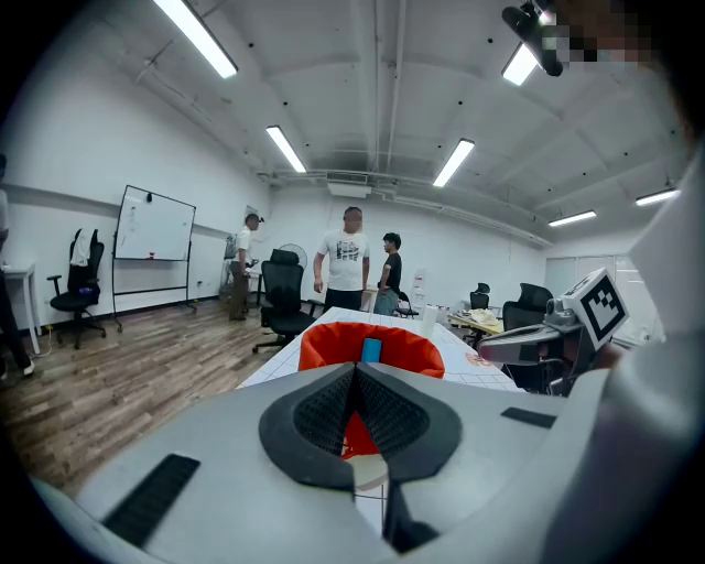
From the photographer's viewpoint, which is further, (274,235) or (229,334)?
(274,235)

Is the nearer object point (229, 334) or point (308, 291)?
point (229, 334)

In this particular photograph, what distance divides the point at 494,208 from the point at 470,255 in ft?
4.852

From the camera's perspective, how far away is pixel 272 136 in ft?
5.936

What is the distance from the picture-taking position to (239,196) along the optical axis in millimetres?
3009

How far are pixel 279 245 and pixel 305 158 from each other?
2260 millimetres

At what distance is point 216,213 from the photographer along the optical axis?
2.536 m

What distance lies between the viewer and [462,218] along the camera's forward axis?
368.1 centimetres

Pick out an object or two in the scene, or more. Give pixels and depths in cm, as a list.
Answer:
- container (373, 347): 26.8 cm

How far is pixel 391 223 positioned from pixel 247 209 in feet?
11.385

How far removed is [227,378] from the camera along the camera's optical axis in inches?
43.82

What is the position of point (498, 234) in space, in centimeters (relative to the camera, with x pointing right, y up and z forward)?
(390.3, 128.6, 358.5)

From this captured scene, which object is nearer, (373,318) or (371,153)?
(373,318)

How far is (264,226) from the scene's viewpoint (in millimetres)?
4117

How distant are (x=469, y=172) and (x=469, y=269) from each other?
231.6cm

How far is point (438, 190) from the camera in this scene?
358.3 centimetres

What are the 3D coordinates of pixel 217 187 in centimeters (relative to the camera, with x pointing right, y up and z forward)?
(-259.3, 178.5, 238.8)

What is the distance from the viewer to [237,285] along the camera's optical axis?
2257 mm
